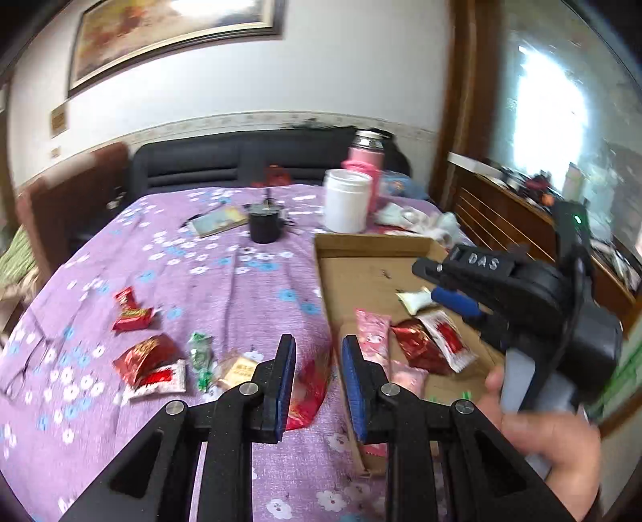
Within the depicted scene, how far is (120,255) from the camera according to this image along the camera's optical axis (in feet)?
1.140

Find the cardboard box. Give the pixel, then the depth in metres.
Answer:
[369,241], 0.362 metres

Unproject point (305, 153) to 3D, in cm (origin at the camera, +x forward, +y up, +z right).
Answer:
(131.2, 72.2, -6.6)

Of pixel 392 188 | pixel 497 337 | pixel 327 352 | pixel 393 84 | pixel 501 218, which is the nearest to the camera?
pixel 497 337

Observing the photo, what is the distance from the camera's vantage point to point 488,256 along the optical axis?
111 millimetres

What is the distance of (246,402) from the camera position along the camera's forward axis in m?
0.072

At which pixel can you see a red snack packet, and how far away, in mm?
(309,388), 207 mm

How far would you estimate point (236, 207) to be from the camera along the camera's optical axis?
50.8 centimetres

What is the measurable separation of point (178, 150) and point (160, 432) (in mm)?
1630

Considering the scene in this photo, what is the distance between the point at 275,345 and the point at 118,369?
17.5 centimetres

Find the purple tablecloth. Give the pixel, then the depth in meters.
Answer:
(225,289), 0.303 meters

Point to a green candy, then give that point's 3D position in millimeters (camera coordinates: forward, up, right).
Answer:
(201,357), at (214, -80, -114)

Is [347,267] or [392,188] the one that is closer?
[347,267]

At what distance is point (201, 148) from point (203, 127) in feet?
0.865

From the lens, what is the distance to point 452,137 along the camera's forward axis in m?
1.237

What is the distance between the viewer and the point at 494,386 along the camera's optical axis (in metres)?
0.102

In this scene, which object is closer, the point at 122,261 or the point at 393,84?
the point at 122,261

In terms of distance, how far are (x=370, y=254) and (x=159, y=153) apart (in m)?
1.547

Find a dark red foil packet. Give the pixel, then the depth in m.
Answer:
[413, 345], 0.222 m

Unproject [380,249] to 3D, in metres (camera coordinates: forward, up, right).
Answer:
(0.372, 0.042, 0.099)

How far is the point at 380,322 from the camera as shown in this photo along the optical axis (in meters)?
0.250

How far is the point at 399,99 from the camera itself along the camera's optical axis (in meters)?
1.317

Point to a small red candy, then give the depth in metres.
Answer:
(131, 315), 0.233 metres
